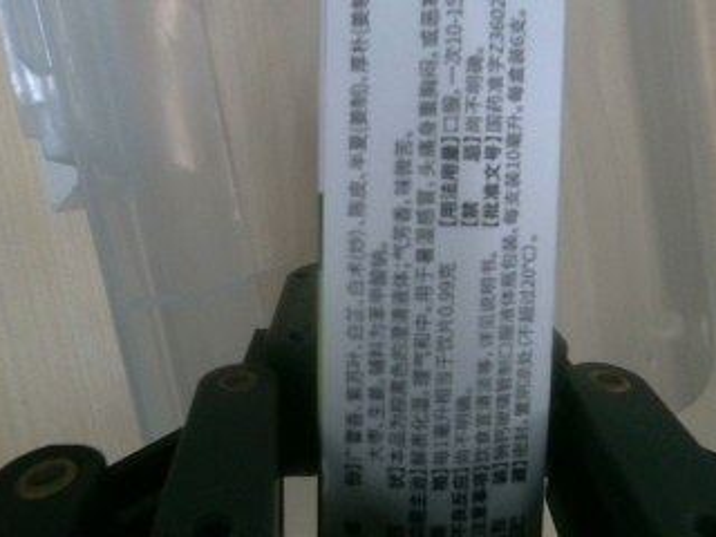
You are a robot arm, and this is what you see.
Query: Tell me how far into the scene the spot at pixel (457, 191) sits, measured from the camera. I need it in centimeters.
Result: 6.2
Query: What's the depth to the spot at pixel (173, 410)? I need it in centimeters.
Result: 20.1
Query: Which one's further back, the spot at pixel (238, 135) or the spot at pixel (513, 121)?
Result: spot at pixel (238, 135)
